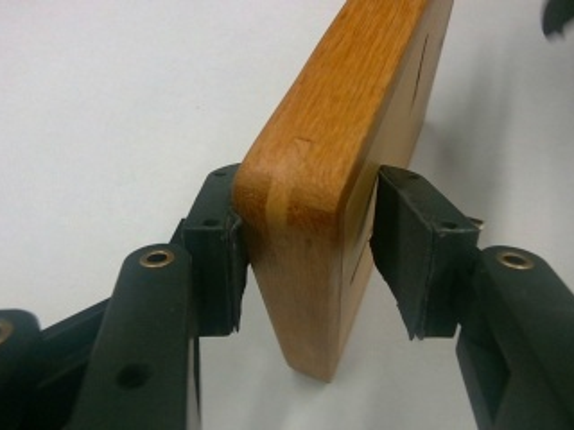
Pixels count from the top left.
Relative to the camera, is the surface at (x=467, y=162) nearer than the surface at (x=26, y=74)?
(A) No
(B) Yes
(B)
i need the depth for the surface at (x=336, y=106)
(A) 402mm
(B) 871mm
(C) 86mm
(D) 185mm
(C)
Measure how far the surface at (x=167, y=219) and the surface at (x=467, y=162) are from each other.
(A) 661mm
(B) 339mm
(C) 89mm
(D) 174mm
(D)
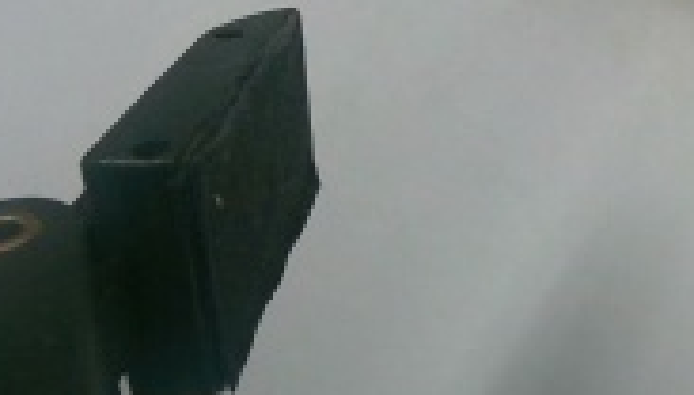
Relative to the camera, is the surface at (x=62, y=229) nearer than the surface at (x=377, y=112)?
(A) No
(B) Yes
(B)
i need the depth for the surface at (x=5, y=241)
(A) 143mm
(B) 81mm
(B)
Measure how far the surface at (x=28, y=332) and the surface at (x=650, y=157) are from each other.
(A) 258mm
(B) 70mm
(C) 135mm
(C)
